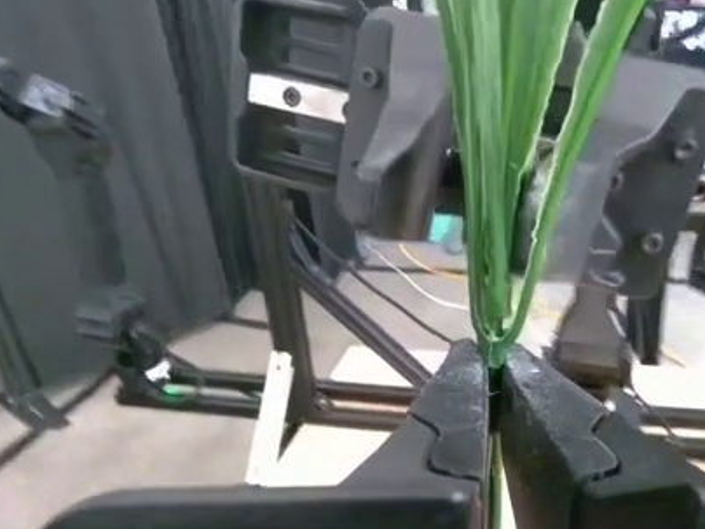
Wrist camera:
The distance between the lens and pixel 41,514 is 6.1 feet.
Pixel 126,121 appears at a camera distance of 7.7 feet.
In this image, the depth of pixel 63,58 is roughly 7.0 feet.
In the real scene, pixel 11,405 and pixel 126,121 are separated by 3.9 feet, point to point.
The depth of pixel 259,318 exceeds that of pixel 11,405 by 1.4 feet.
